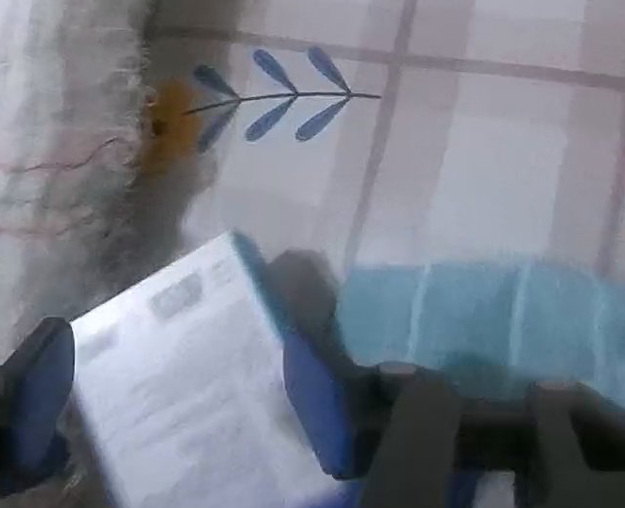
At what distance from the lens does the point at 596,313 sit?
0.18 m

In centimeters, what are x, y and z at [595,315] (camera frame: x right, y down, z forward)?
(7.5, 1.7, 18.1)

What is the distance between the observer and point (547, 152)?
0.678 ft

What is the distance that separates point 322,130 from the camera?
9.38 inches

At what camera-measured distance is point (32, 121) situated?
21.9 cm

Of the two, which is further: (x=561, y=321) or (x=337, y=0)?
(x=337, y=0)

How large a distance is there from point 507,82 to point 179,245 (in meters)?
0.12

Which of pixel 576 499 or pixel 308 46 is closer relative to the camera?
pixel 576 499

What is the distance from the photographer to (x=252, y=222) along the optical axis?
0.24 meters

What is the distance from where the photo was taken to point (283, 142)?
0.24 metres

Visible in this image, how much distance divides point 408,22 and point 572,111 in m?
0.06

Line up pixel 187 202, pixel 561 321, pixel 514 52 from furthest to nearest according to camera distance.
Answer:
pixel 187 202 > pixel 514 52 > pixel 561 321

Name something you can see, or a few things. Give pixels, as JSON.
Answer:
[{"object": "light blue fabric", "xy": [506, 341]}]

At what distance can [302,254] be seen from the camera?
0.23 m

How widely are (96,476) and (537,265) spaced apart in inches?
6.27

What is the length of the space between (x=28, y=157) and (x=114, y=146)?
0.03 m

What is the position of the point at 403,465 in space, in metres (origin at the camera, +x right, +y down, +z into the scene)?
(0.010, 0.023, 0.075)

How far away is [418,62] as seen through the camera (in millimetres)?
228
